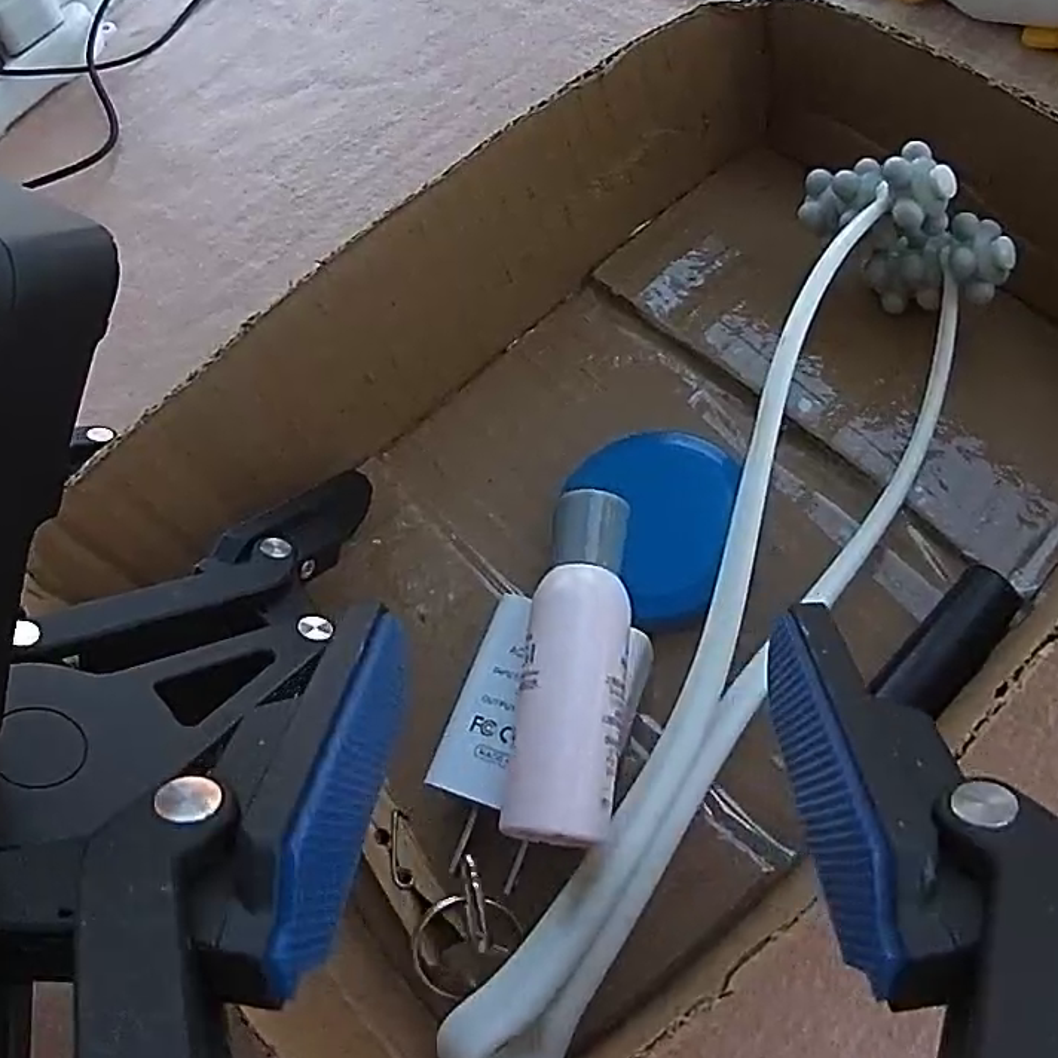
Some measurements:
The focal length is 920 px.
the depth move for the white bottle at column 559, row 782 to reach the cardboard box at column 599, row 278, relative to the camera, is farther
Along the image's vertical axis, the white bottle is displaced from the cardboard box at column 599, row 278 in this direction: down.
